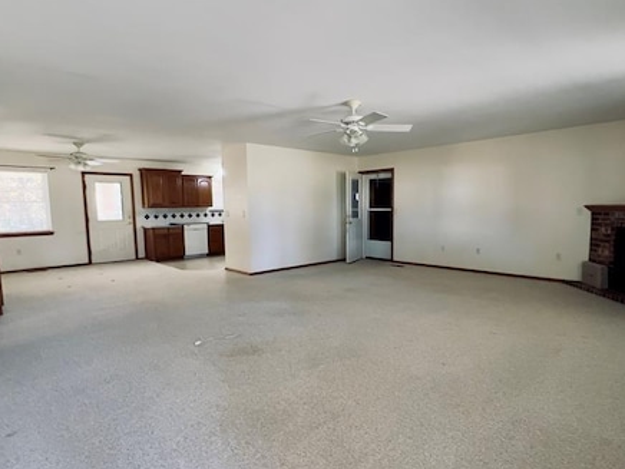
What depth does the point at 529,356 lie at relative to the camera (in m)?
3.04

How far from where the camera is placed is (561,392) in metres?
2.46

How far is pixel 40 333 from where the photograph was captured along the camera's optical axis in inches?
158

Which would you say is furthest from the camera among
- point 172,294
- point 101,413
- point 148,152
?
point 148,152

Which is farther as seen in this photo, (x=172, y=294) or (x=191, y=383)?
(x=172, y=294)

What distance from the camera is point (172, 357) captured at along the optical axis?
3.26 metres

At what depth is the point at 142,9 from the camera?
2.25 meters

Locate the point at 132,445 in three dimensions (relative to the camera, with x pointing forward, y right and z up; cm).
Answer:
(208, -96, -113)

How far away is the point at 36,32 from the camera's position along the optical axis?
8.34ft

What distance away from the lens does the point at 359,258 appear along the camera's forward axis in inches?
331

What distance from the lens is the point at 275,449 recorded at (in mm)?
1993

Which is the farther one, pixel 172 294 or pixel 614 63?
pixel 172 294

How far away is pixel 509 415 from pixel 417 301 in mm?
2639

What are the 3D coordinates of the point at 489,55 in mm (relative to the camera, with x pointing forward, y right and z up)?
(2827, 1332, 1337)

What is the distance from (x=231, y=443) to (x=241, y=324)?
2.03 m

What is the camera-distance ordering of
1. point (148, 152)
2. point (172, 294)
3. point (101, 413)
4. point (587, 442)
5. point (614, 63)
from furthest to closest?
point (148, 152) > point (172, 294) > point (614, 63) > point (101, 413) > point (587, 442)

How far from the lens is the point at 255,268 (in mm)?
6935

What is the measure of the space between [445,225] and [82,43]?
6134mm

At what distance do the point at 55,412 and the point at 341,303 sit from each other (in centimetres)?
311

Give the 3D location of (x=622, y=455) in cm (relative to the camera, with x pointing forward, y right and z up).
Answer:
(183, 158, -112)

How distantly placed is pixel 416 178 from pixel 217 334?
524 centimetres

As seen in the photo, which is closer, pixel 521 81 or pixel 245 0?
pixel 245 0

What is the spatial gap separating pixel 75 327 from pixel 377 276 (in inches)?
173
